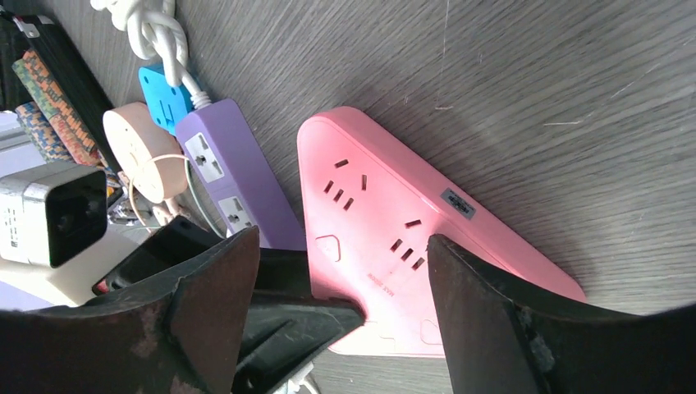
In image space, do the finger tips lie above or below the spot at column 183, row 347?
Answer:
above
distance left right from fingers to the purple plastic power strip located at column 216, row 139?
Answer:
8.7 centimetres to the left
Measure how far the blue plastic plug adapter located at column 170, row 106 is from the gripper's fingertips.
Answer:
approx. 21.1 centimetres
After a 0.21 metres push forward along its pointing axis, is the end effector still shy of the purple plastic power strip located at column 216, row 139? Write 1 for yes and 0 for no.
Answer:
0
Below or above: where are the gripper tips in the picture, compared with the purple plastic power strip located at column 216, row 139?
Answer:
below
